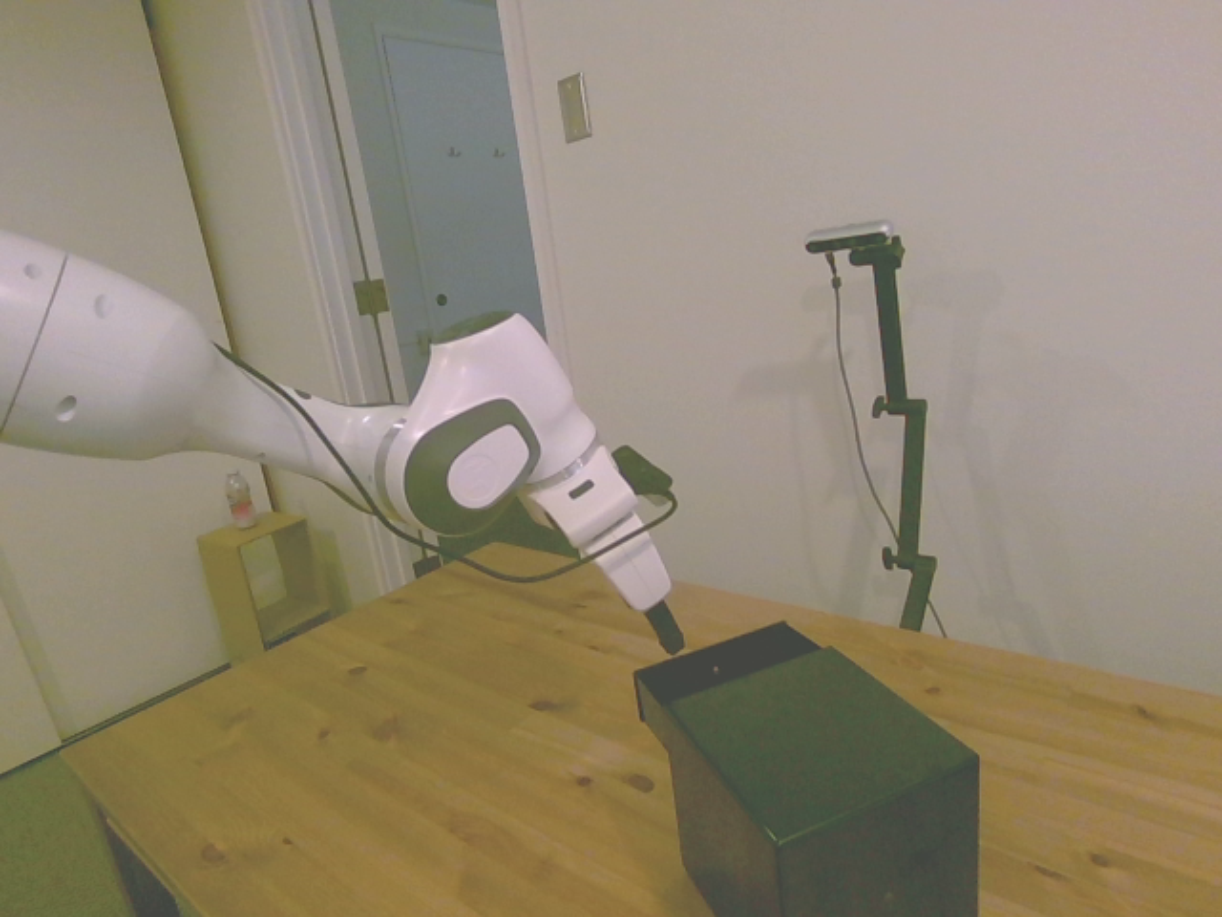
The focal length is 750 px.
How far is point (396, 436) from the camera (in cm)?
54.6
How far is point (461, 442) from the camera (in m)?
0.525
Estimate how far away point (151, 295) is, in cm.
42.2
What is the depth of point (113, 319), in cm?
39.3
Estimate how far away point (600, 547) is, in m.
0.584
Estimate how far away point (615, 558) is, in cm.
58.4
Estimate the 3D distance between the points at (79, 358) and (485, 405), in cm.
24.5
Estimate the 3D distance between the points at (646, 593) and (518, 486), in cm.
13.6
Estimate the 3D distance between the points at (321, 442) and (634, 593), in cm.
27.4
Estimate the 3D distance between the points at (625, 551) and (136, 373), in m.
0.344
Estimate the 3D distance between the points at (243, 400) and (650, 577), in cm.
33.0
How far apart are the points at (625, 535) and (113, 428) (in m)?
0.342
